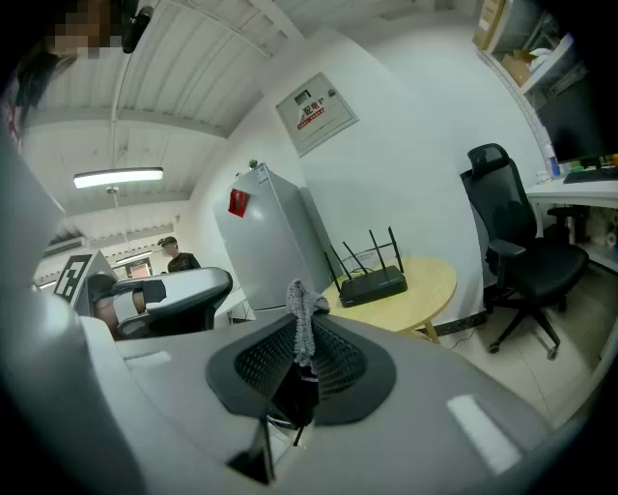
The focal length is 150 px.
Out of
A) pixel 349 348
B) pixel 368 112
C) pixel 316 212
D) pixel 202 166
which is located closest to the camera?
pixel 349 348

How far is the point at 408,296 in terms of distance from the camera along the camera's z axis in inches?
14.25

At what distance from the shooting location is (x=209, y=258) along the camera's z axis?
2072mm

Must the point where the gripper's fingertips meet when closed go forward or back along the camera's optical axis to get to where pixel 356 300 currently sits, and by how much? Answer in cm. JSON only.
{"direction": "forward", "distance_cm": 33.3}

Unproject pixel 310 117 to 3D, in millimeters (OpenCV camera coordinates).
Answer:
(11, -813, 769)

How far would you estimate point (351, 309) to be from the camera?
0.433 meters

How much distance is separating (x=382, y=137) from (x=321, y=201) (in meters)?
0.511

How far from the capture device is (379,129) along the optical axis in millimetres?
624

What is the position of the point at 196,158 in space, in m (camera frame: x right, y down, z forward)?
(-1.538, -1.166, 1.529)

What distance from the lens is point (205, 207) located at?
1.852m

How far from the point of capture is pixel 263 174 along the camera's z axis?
0.681 metres

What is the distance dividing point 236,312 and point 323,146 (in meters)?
2.016

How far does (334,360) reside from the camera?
7.1 cm

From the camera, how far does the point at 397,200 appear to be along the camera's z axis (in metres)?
0.683

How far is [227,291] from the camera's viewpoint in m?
0.111

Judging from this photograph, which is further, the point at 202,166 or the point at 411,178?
the point at 202,166

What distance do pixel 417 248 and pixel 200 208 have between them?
2655 mm

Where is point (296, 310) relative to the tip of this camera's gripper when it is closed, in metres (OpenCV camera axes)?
(-0.002, -0.004, -0.007)

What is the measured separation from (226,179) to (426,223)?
1.943m

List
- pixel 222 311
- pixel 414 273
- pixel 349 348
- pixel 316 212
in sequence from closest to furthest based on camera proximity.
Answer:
pixel 349 348, pixel 414 273, pixel 222 311, pixel 316 212

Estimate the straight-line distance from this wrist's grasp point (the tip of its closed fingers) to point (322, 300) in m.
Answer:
0.019

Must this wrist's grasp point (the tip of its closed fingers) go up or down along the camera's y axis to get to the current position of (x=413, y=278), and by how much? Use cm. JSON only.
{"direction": "down", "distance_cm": 7.3}

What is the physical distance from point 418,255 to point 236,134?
2.043 metres

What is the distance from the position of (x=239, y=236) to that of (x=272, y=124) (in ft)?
3.672

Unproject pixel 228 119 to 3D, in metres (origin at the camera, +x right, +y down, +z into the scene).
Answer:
(-0.926, -1.426, 1.244)

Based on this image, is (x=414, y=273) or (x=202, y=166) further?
(x=202, y=166)

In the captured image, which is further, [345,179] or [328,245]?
[328,245]
